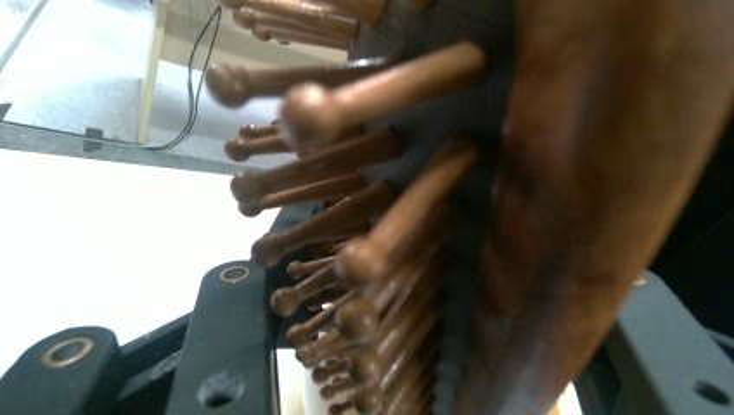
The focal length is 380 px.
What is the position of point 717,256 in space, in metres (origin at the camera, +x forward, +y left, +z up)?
(0.879, -0.826, -0.115)

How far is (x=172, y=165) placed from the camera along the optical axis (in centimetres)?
131.6

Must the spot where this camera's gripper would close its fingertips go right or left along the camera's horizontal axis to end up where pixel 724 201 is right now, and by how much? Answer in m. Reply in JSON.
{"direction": "right", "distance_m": 0.844}

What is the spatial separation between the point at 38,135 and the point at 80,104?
26.0 cm

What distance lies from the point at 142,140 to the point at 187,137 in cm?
17.5

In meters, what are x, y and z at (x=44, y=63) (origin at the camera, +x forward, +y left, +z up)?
(1.474, 1.276, 0.573)

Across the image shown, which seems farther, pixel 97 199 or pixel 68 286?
pixel 97 199

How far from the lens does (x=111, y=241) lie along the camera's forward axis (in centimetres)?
22.3

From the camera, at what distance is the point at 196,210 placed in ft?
0.94

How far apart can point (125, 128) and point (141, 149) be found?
12.7cm

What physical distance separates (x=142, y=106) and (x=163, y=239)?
1309 millimetres

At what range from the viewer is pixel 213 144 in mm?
1519

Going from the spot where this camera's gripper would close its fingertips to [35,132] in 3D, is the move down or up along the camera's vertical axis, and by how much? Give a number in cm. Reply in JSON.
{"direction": "up", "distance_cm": 24.4}

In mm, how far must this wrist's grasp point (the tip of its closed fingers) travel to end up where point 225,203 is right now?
230

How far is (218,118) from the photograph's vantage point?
5.002 ft

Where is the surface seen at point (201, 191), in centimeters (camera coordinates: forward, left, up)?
(31.1, 13.7, 1.4)

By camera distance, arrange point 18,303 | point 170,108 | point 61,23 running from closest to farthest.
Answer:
point 18,303 < point 170,108 < point 61,23

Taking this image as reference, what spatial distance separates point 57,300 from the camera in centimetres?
18.4

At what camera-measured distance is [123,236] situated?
0.757 feet

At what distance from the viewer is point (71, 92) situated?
1.40 m

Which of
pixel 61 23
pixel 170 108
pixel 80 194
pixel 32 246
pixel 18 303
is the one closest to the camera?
pixel 18 303

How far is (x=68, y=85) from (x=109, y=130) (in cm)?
32.2

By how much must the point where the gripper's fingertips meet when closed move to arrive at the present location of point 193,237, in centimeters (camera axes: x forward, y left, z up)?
(14.0, 12.7, -1.3)

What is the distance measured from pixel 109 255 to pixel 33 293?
39 millimetres

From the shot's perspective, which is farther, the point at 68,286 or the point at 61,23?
the point at 61,23

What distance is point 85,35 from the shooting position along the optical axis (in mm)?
1796
